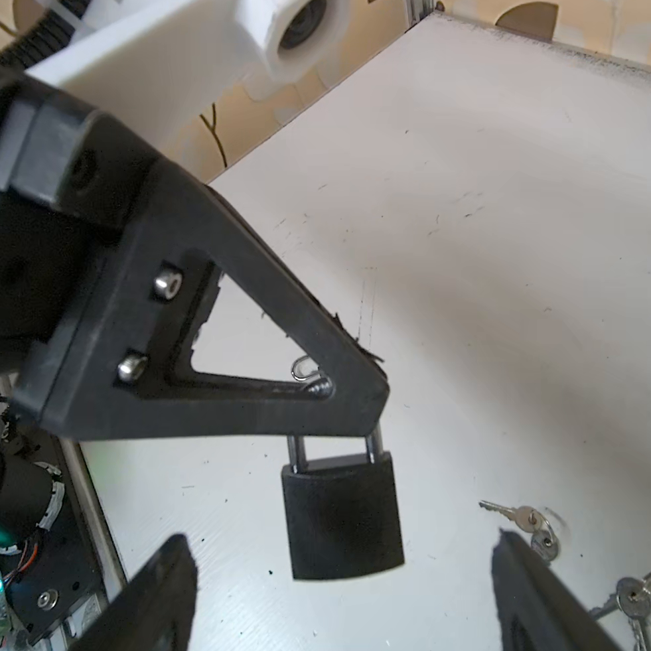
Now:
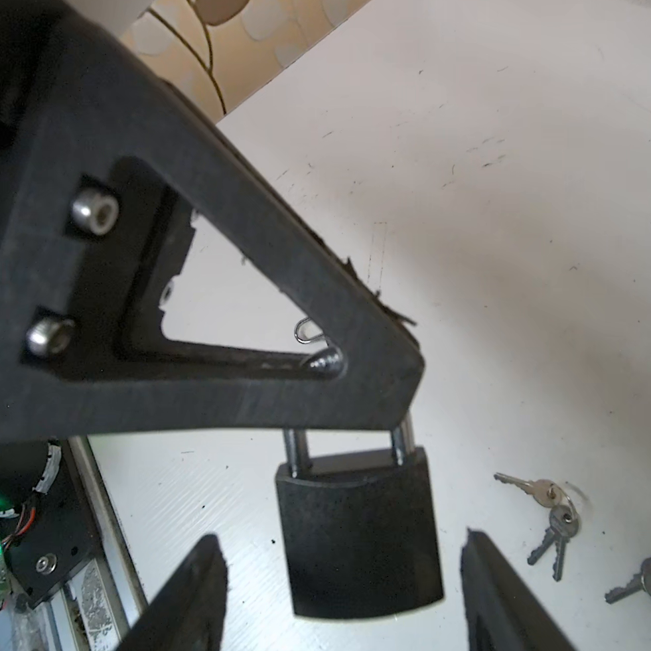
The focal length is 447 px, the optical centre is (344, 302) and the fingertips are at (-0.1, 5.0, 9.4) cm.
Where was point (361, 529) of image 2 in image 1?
[344, 510]
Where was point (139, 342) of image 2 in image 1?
[179, 373]
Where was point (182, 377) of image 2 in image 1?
[220, 397]
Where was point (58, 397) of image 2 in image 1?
[135, 411]
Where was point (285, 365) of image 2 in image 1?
[290, 390]
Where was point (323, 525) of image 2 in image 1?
[316, 508]
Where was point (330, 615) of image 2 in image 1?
[320, 576]
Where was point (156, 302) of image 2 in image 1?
[190, 343]
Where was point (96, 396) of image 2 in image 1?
[161, 410]
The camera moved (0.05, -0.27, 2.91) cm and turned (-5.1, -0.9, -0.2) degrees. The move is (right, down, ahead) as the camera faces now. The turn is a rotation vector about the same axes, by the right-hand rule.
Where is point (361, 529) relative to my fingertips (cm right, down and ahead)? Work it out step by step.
In image 1: (344, 510)
Lens distortion: small
Corrected for the turn = (344, 510) rotated by (5.1, 0.9, 0.2) degrees = (350, 463)
Shift in y = 463 - 529 = -66 px
Pixels from centre = 463 - 302 = 161 px
Depth = (focal length · move down - pixels from centre · move ahead) / shift = (447 · (-0.27) - 161 · 2.91) / (-66) = (-120.69 - 468.51) / (-66) = -589.2 / (-66) = 8.9 cm
Right of the camera ≈ 0.3 cm
Down from the camera ≈ 4.3 cm
From the fingertips = (right, down, depth) - fingertips = (0.3, 4.3, 8.9) - (-0.1, 5.0, 9.4) = (0.4, -0.7, -0.5) cm
If I closed now, would that point be between the fingertips? yes
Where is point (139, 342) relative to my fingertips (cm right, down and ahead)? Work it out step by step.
In image 1: (179, 373)
Lens distortion: small
Corrected for the turn = (179, 373) rotated by (5.1, 0.9, 0.2) degrees = (188, 332)
Shift in x = 188 - 139 = 49 px
Pixels from centre = 188 - 344 = -156 px
Depth = (focal length · move right - pixels from centre · move ahead) / shift = (447 · 0.05 - (-156) · 2.91) / 49 = (22.35 - (-453.96)) / 49 = 476.31 / 49 = 9.7 cm
Right of the camera = (x - centre x) · depth / focal length = (139 - 344) · 9.7 / 447 = -4.4 cm
Down from the camera = (y - centre y) · depth / focal length = (342 - 302) · 9.7 / 447 = 0.9 cm
From the fingertips = (right, down, depth) - fingertips = (-4.4, 0.9, 9.7) - (-0.1, 5.0, 9.4) = (-4.3, -4.1, 0.3) cm
If I closed now, would that point be between the fingertips? no
